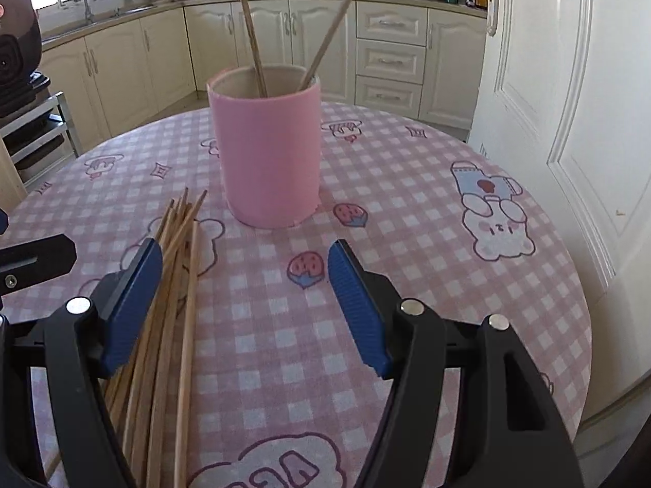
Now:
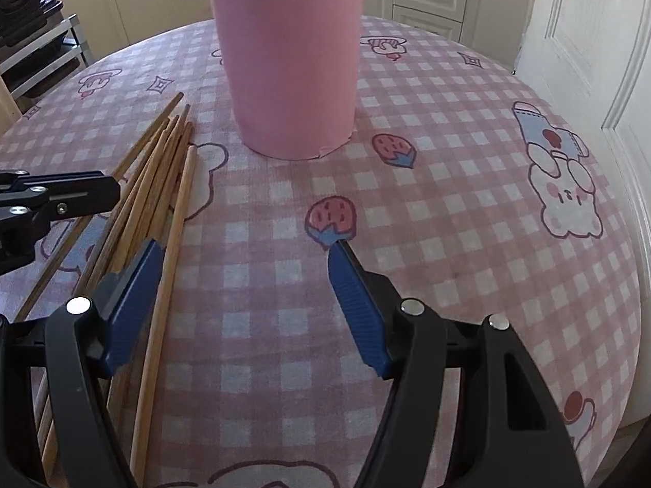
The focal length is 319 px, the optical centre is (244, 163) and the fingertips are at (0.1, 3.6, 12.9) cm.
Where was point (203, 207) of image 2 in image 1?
[211, 266]
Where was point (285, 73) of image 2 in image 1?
[266, 166]
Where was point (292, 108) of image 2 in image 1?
[271, 190]
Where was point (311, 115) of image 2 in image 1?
[285, 194]
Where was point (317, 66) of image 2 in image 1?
[288, 159]
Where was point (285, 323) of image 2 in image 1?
[280, 339]
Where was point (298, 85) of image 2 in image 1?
[276, 174]
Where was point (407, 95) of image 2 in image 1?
[361, 170]
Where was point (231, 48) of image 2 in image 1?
[226, 150]
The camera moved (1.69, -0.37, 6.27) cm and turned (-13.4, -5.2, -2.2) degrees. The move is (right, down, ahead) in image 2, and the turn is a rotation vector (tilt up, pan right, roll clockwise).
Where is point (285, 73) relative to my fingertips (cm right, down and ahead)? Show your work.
In image 1: (266, 166)
Lens distortion: too large to triangulate
Depth ≈ 14.5 cm
Right of the camera ≈ 1.9 cm
Down from the camera ≈ -4.3 cm
From the fingertips = (right, down, depth) - fingertips = (1.9, -4.3, 14.5) - (0.1, 3.6, 12.9) = (1.8, -7.9, 1.6) cm
Between the fingers? no
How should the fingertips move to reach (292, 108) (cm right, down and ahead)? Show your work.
In image 1: (271, 190)
Lens distortion: too large to triangulate
Depth ≈ 16.0 cm
Right of the camera = (x - centre x) · depth / focal length = (292 - 244) · 16.0 / 319 = 2.4 cm
Down from the camera = (y - centre y) · depth / focal length = (108 - 163) · 16.0 / 319 = -2.8 cm
From the fingertips = (right, down, depth) - fingertips = (2.4, -2.8, 16.0) - (0.1, 3.6, 12.9) = (2.3, -6.4, 3.1) cm
Between the fingers? no
